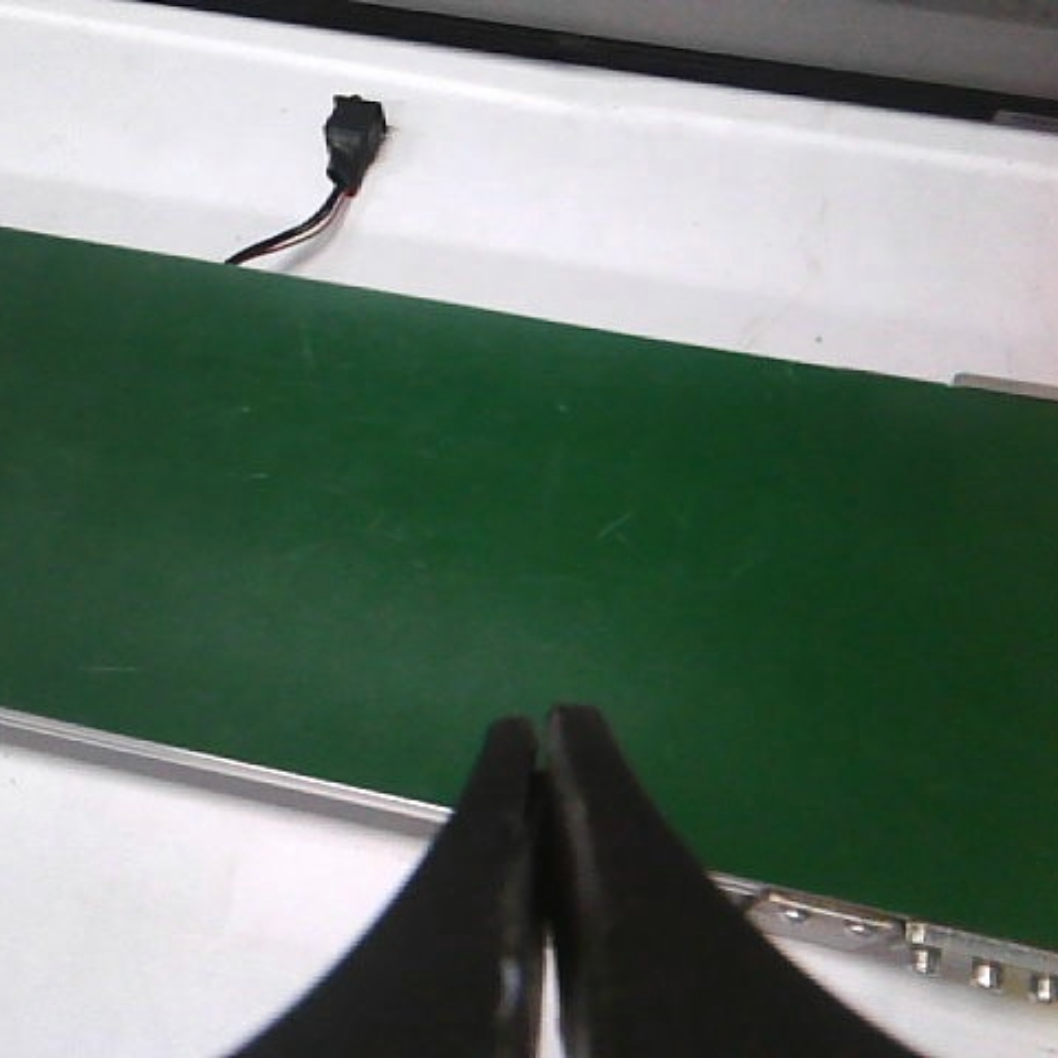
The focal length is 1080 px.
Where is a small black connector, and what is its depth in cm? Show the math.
Pixel: (353, 131)
Opposite edges: (335, 183), (366, 101)
Span in pixels = sqrt((366 - 335)**2 + (183 - 101)**2) = 88 px
Physical span ~ 3.7 cm
Distance from the camera = focal length * physical span / span in pixels = 1080 * 3.7 / 88 = 45.4 cm
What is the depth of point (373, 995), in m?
0.07
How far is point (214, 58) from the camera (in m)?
0.48
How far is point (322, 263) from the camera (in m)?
0.43
